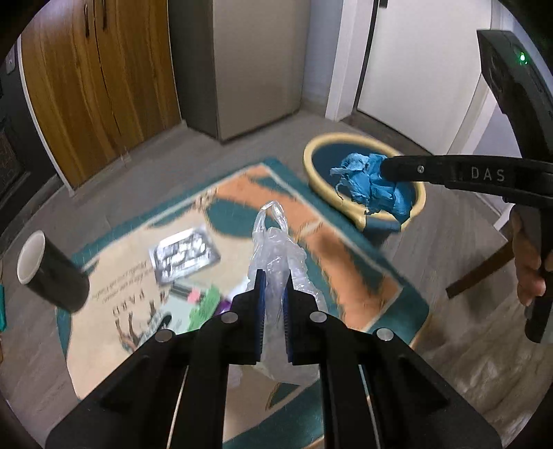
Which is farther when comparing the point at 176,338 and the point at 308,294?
the point at 308,294

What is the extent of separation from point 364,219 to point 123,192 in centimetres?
83.2

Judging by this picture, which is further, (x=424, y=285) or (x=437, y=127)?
(x=437, y=127)

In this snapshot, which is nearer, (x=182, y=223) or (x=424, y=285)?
(x=182, y=223)

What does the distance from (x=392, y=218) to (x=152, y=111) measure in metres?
0.936

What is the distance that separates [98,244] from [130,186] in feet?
1.762

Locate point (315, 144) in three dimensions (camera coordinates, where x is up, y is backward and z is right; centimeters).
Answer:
(16.8, -41.1, 8.5)

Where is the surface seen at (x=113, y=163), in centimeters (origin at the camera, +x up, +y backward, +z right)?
(26.8, -68.6, -68.2)

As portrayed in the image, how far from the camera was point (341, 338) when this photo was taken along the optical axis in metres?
0.063

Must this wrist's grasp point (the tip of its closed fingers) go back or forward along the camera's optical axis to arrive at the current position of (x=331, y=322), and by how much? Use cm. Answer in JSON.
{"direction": "back", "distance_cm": 5.7}

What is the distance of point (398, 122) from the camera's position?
1.091 m

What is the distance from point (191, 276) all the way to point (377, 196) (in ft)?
0.793

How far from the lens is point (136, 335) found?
206 millimetres

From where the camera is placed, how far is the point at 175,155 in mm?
817

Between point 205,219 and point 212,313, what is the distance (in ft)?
0.533

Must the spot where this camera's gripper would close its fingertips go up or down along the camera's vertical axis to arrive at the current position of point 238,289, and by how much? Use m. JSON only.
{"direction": "down", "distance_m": 0.045}

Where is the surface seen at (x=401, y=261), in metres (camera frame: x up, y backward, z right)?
(-0.107, -0.559, 0.390)

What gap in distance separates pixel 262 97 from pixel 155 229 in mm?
798

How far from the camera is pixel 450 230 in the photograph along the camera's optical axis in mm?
647

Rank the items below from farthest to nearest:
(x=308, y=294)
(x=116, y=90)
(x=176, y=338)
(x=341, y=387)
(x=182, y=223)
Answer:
(x=116, y=90)
(x=182, y=223)
(x=308, y=294)
(x=176, y=338)
(x=341, y=387)

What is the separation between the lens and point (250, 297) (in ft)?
0.301

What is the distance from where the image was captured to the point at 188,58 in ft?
1.984

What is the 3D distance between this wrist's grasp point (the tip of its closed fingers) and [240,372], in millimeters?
145

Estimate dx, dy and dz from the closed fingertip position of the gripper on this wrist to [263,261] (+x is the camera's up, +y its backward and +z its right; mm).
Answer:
(13, -5, -7)

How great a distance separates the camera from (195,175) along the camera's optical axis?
0.740m

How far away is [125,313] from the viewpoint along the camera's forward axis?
222 millimetres

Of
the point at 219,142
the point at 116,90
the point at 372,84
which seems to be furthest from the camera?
the point at 372,84
